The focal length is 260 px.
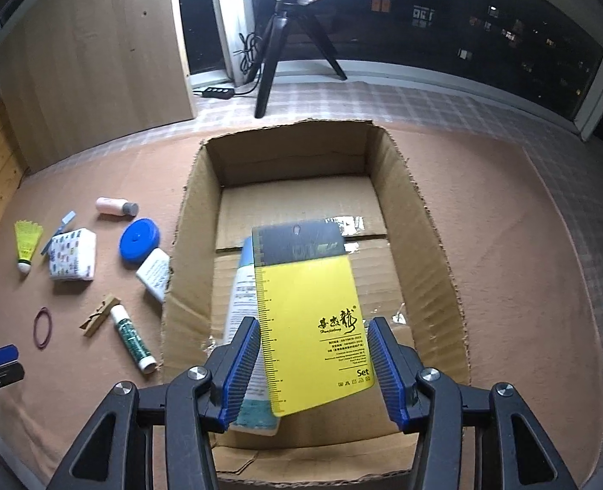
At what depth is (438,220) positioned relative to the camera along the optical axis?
0.234 meters

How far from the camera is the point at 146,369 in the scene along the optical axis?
169 millimetres

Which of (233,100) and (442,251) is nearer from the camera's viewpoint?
(442,251)

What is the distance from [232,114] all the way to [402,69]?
331 mm

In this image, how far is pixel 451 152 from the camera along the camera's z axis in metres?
0.287

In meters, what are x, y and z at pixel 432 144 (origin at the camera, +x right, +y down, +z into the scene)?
(0.169, -0.134, 0.296)

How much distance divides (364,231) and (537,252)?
0.687 feet

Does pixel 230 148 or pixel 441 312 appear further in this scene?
pixel 230 148

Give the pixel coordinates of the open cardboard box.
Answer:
(436, 258)

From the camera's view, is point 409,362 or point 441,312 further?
point 441,312

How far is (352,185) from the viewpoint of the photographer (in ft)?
0.830

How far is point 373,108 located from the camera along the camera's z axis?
13.69 inches

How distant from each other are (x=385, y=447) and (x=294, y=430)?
0.207 ft

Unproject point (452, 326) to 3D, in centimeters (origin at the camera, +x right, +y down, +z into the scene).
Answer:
(8.9, 4.7, 13.1)

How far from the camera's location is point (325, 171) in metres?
0.259

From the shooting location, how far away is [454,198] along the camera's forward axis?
247 millimetres

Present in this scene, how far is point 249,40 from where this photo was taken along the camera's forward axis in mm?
333

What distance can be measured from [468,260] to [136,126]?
0.523m
